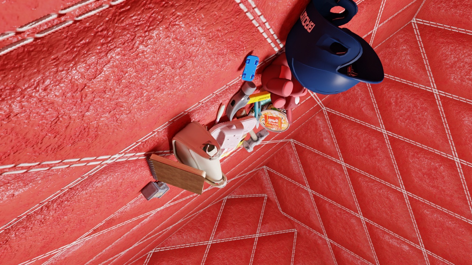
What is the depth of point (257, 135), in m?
1.29
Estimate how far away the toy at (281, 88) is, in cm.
103.4
